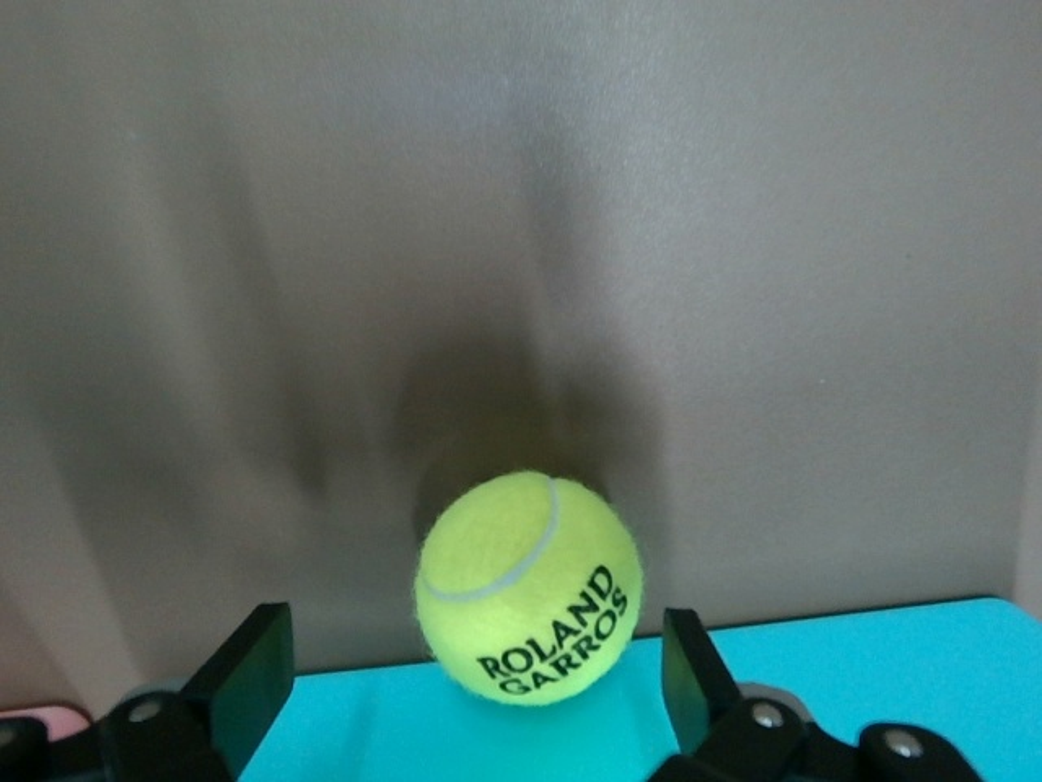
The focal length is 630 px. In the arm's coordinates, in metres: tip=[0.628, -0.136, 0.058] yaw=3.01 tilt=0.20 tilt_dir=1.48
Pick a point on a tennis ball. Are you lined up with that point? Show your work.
Tennis ball: pixel (529, 579)
Spot straight below the gripper: (483, 623)
Gap right in the image ≈ 0.013 m
Gap up in the image ≈ 0.012 m
Image right, in the arm's axes = (cos(yaw), sin(yaw)) = (cos(3.01), sin(3.01)) = (-0.991, 0.131)
Image up, in the arm's axes = (-sin(yaw), cos(yaw)) = (-0.131, -0.991)
Move = gap right × image right + gap up × image up = 0.013 × (-0.991, 0.131) + 0.012 × (-0.131, -0.991) = (-0.014, -0.010) m
New position = tip + move = (0.628, -0.136) + (-0.014, -0.010) = (0.614, -0.146) m
Length of the move = √((-0.014)² + (-0.010)²) = 0.017 m
Lined up (within 0.02 m)? 0.017 < 0.02, so yes
